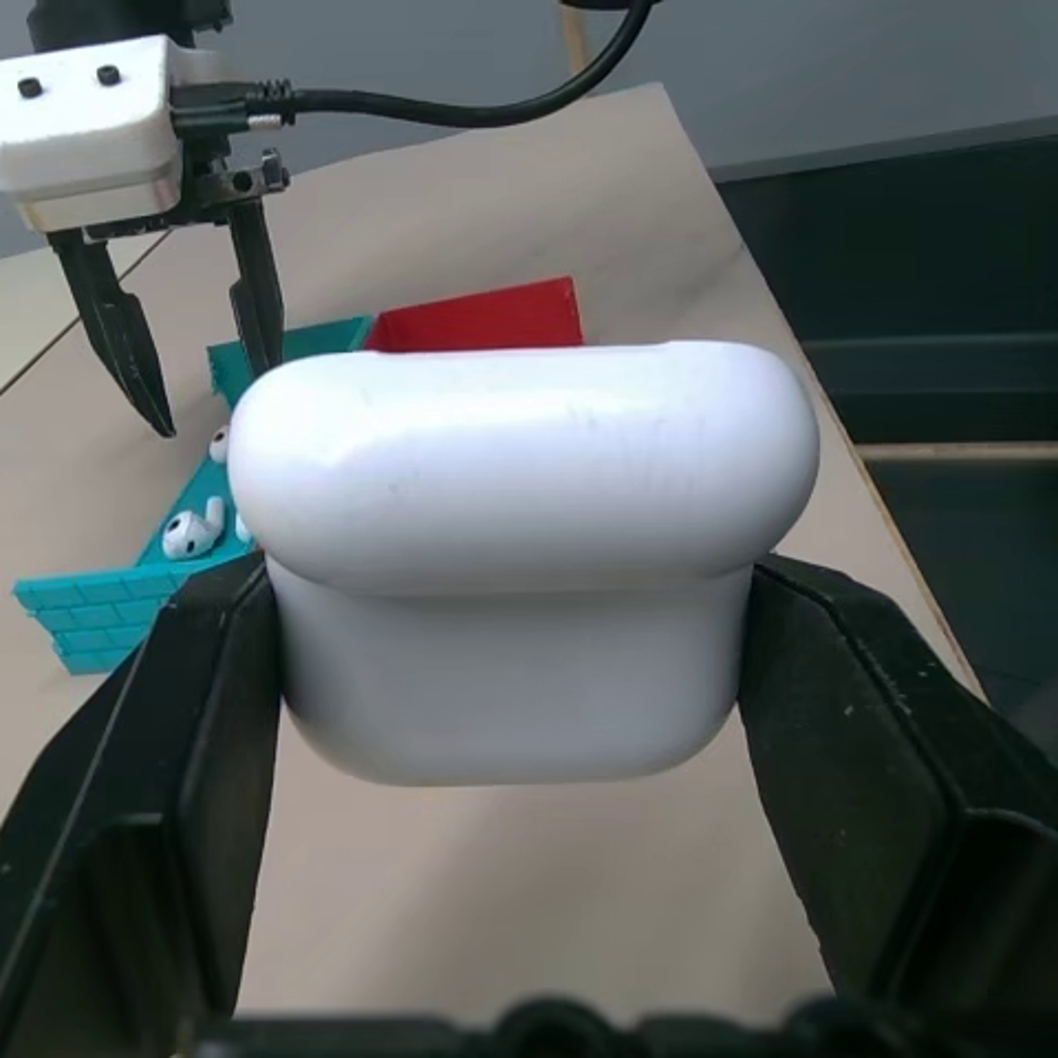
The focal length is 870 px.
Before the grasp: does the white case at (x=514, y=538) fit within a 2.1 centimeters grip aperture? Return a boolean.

False

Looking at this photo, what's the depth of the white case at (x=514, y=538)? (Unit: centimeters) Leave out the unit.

7.2

